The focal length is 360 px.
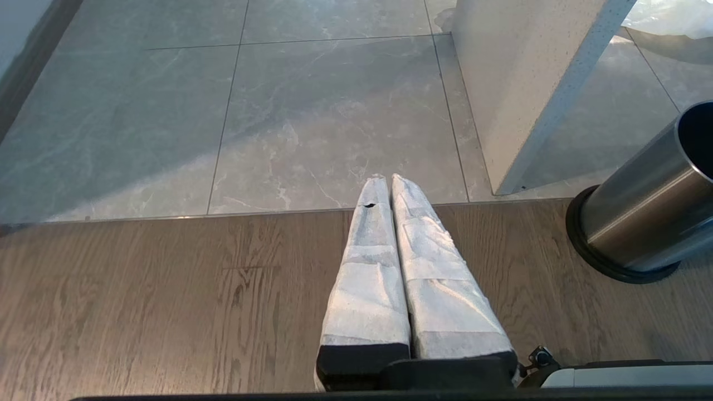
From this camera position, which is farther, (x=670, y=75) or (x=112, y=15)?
(x=112, y=15)

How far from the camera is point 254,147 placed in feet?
3.053

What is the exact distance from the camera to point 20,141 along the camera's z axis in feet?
3.153

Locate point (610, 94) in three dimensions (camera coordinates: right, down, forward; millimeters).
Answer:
(705, -312, 1006)

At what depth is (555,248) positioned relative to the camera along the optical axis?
2.565 ft

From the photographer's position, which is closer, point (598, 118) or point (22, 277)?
point (22, 277)

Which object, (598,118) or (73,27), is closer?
(598,118)

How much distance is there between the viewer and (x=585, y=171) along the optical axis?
2.877ft

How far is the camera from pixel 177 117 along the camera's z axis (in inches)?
39.05

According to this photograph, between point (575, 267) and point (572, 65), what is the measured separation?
1.424ft

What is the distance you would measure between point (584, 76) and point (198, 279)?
2.592ft

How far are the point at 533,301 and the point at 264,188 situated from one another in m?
0.638

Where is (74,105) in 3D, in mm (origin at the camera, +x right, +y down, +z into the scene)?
(-800, -285, 1022)

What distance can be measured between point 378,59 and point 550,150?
547 millimetres

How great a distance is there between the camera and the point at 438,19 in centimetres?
118.3

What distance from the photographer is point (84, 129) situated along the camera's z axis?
97.6 centimetres

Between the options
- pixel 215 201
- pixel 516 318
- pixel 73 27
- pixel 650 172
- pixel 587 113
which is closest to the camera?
pixel 650 172

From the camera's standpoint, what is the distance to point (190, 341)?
2.313ft

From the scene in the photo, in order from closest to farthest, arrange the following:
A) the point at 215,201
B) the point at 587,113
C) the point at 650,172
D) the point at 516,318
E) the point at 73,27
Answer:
the point at 650,172, the point at 516,318, the point at 215,201, the point at 587,113, the point at 73,27

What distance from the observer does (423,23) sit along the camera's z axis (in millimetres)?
1171

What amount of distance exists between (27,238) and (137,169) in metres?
0.272

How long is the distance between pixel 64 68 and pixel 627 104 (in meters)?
1.643

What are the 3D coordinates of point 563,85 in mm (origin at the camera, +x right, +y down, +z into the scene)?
(316, -185, 553)
